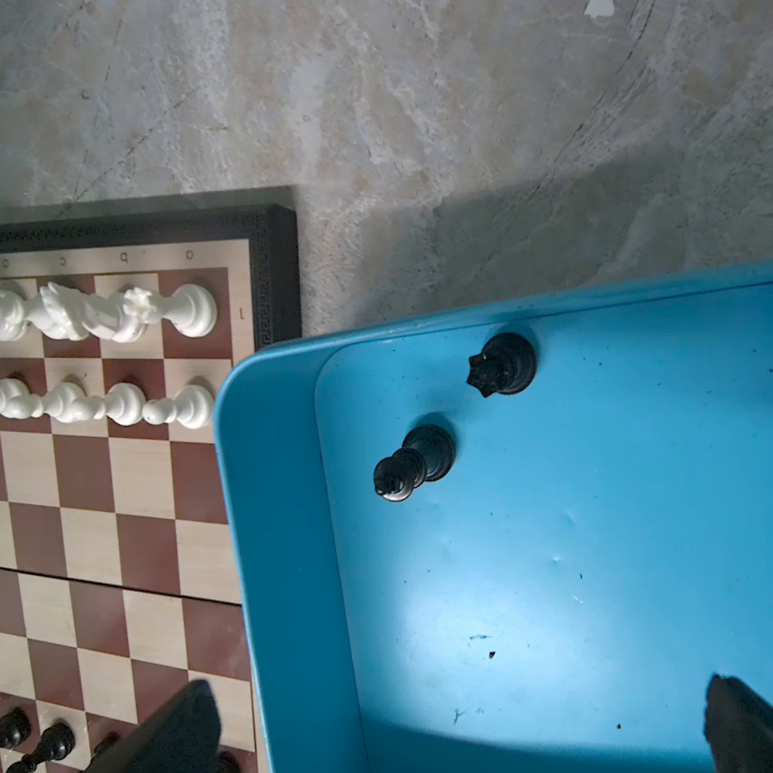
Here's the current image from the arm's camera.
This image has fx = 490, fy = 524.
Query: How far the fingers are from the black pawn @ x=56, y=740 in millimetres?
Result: 253
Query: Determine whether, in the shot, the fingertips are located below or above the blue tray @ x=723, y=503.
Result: below
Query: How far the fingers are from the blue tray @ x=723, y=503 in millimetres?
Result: 113
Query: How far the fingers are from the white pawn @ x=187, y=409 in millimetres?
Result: 145
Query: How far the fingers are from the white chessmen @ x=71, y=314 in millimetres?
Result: 177
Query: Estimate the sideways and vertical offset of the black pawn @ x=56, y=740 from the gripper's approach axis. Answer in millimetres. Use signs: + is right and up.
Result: [-190, -143]
